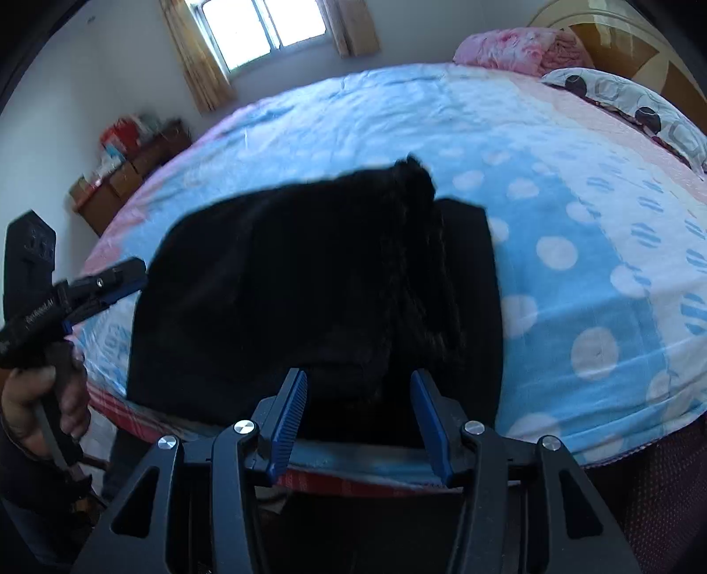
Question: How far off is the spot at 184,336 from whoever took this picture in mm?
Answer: about 162 mm

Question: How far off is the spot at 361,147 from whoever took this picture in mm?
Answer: about 330 mm

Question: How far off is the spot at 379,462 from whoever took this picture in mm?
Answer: about 122 mm

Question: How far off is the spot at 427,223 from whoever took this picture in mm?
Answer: about 143 mm

